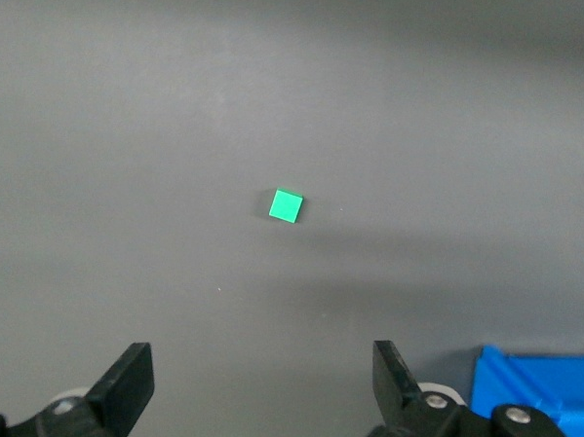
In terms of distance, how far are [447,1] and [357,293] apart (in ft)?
1.334

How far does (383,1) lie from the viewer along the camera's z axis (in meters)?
0.481

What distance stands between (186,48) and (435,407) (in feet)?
1.654

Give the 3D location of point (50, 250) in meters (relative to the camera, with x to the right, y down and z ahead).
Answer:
(-0.350, 0.047, 0.538)

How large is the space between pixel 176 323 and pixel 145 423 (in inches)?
7.39

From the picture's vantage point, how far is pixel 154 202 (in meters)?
0.527

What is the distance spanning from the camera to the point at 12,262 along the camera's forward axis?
54.0 cm

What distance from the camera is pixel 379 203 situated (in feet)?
1.744

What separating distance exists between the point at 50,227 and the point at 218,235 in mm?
241

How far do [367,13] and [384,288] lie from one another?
1.229ft

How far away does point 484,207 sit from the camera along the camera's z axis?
21.04 inches

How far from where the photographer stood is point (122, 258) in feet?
1.776

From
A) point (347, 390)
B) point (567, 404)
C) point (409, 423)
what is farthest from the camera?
point (347, 390)

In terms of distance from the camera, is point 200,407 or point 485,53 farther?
point 200,407

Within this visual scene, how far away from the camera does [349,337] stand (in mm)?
570

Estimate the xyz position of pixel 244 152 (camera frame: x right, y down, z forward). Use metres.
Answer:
(-0.065, -0.090, 0.516)

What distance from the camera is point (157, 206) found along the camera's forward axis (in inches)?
20.78

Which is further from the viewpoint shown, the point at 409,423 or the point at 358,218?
the point at 358,218

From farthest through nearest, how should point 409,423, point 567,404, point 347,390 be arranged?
point 347,390
point 567,404
point 409,423

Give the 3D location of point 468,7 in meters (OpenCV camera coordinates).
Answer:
(0.225, -0.270, 0.484)

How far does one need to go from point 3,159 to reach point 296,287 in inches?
17.54

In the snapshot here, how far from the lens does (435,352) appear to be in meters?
0.577

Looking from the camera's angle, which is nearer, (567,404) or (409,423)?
(409,423)
